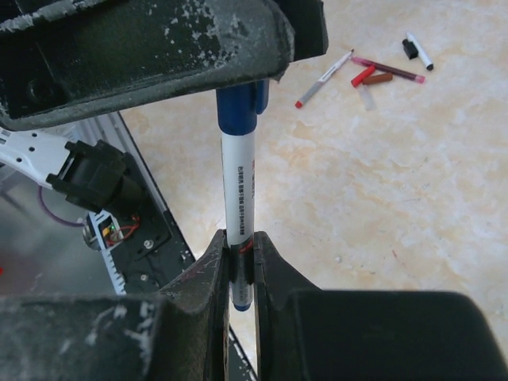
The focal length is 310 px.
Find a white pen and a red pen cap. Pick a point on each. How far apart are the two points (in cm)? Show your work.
White pen: at (327, 75), depth ≈ 49.6 cm
Red pen cap: at (371, 69), depth ≈ 47.3 cm
Difference in the image plane ≈ 6.2 cm
Depth difference = 49.6 − 47.3 = 2.3 cm
Straight-line distance = √(difference in the image plane² + depth difference²) = √(6.2² + 2.3²) = 6.6 cm
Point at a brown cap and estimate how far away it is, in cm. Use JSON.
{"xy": [386, 77], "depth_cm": 46.1}
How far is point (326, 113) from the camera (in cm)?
47.8
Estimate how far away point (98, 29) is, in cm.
7.4
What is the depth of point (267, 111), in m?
0.512
